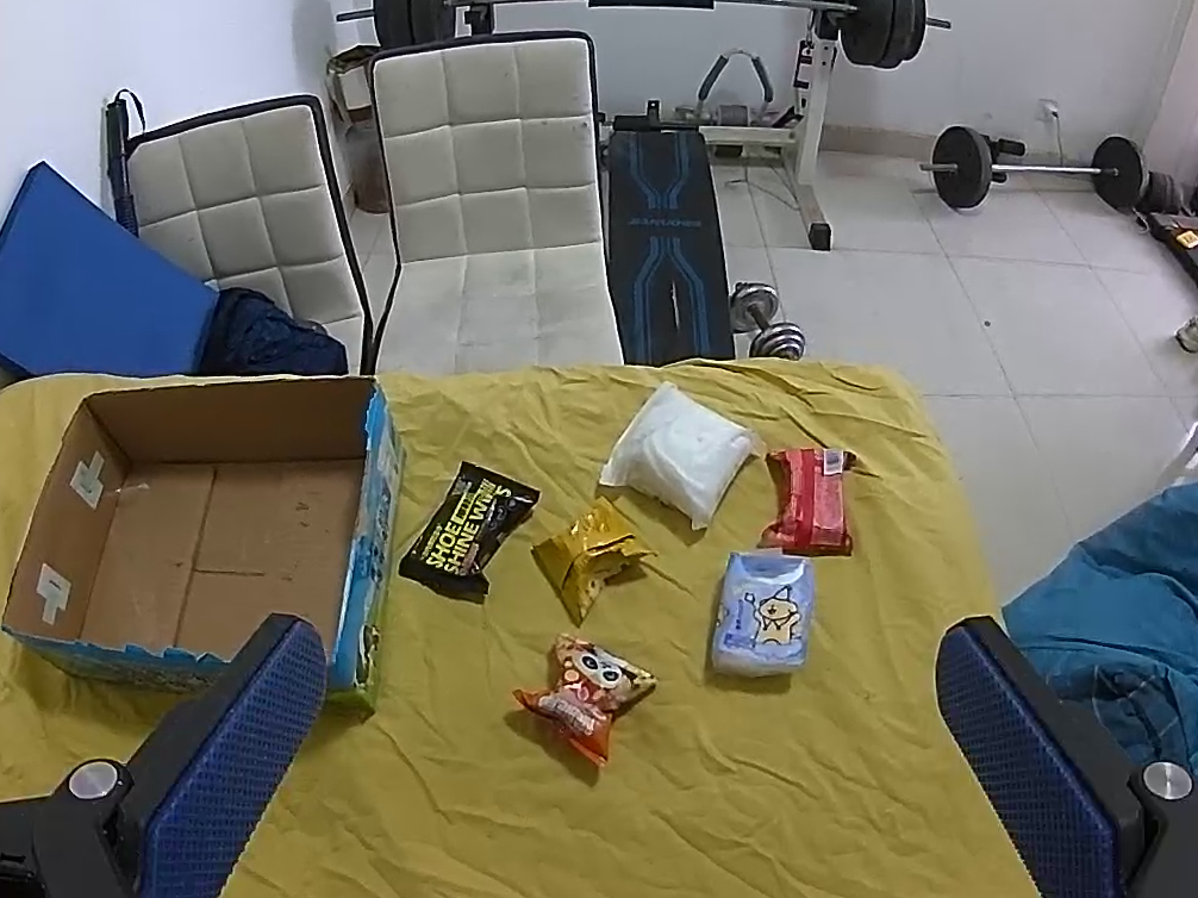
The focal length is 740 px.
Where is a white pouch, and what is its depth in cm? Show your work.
Location: (677, 467)
Edges: (626, 428), (728, 490)
Size in the image = sqrt((728 - 626)^2 + (490 - 428)^2) = 119 px
Actual size: about 10.4 cm
Depth = focal length * actual size / size in the image = 740 * 10.4 / 119 = 64.7 cm
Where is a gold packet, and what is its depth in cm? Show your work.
Location: (590, 554)
Edges: (553, 589), (634, 530)
Size in the image = sqrt((634 - 553)^2 + (589 - 530)^2) = 100 px
Actual size: about 8.2 cm
Depth = focal length * actual size / size in the image = 740 * 8.2 / 100 = 60.7 cm
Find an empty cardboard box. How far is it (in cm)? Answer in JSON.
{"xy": [206, 546], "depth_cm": 59.0}
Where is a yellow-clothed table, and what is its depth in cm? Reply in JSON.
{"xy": [636, 828], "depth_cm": 45.9}
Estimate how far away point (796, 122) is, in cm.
218.3
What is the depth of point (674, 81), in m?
2.148
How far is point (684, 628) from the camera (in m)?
0.564
